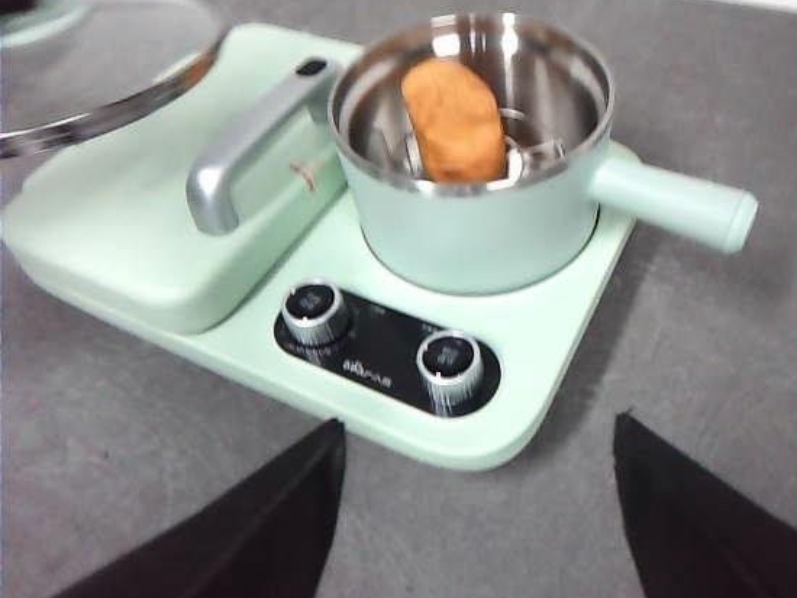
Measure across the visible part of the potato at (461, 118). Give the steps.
True size ≈ 4.8 cm
Edges: (415, 133), (498, 108)
Size in pixels = √((498 − 415)² + (133 − 108)²) = 87 px
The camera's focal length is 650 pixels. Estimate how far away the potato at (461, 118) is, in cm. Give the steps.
Depth = focal length × true size / size in pixels = 650 × 4.8 / 87 = 35.9 cm
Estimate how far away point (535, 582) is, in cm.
33.1
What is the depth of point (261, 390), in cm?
37.1
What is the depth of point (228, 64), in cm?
49.1
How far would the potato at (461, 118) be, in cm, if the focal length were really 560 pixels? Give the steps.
Depth = focal length × true size / size in pixels = 560 × 4.8 / 87 = 30.9 cm
